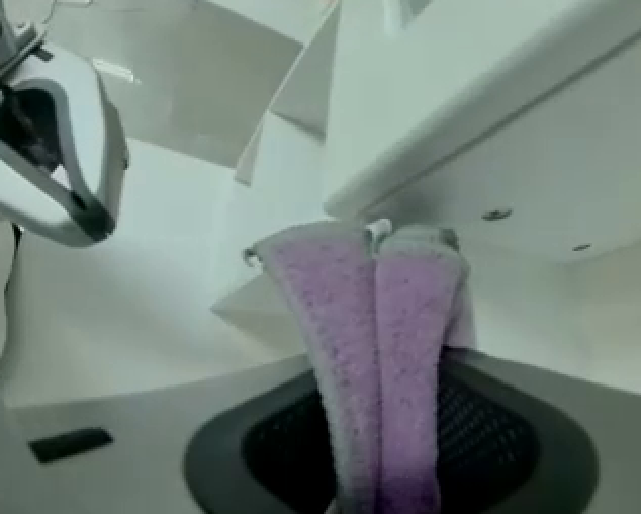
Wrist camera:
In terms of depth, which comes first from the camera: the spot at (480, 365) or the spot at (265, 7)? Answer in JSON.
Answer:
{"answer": "spot at (480, 365)"}
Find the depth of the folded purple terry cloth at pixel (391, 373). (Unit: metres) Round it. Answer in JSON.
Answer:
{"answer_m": 0.09}
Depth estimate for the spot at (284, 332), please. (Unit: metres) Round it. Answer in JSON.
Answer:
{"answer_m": 0.63}
